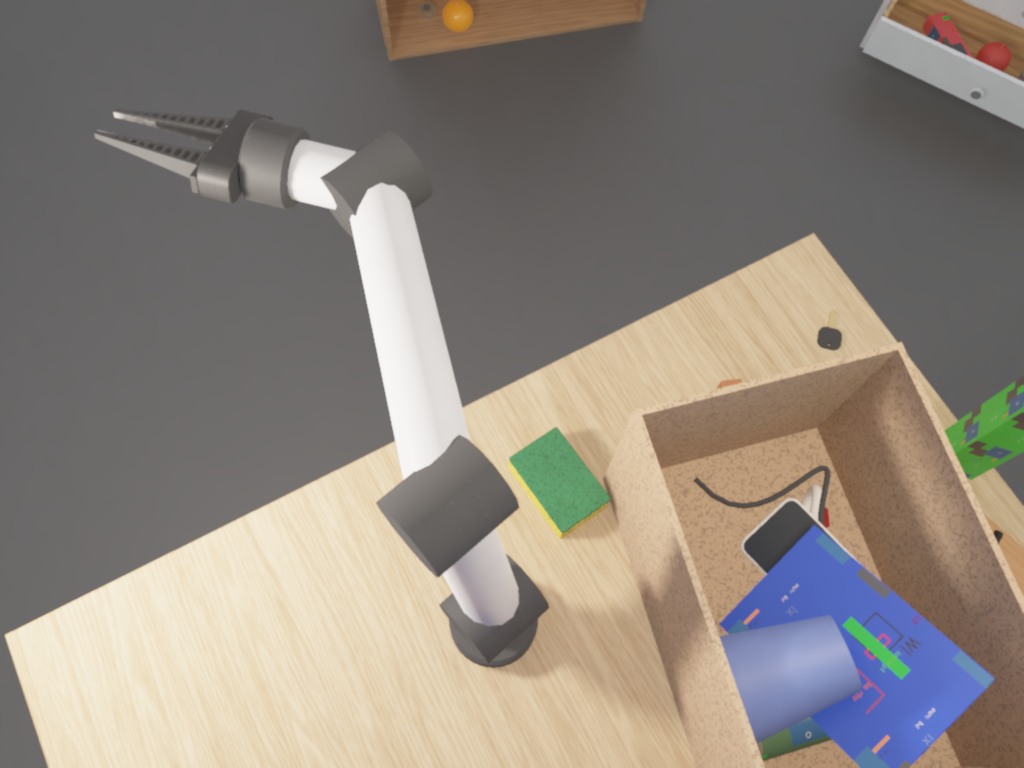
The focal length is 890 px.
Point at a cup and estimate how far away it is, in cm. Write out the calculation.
Pixel: (790, 672)
Edges: (738, 689), (848, 651)
Span in pixels = sqrt((848 - 738)**2 + (689 - 651)**2) = 116 px
Physical span ~ 9.4 cm
Depth = focal length * physical span / span in pixels = 890 * 9.4 / 116 = 72.1 cm
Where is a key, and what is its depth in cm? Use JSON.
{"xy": [829, 335], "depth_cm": 106.0}
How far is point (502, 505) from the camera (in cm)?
61.3
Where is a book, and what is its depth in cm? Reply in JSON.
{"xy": [881, 647], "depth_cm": 76.8}
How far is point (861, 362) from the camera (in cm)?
82.1
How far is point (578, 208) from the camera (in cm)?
213.7
